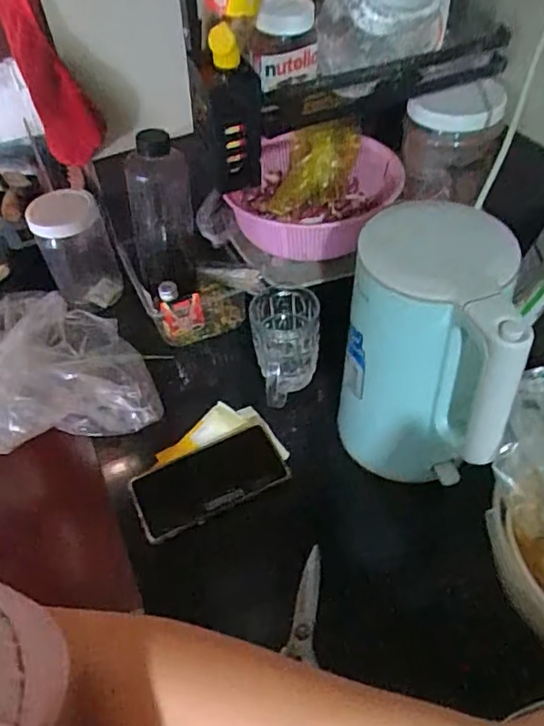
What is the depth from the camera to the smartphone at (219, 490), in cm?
61.3
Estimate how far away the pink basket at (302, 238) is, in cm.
70.3
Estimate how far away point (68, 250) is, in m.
0.75
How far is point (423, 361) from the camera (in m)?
0.47
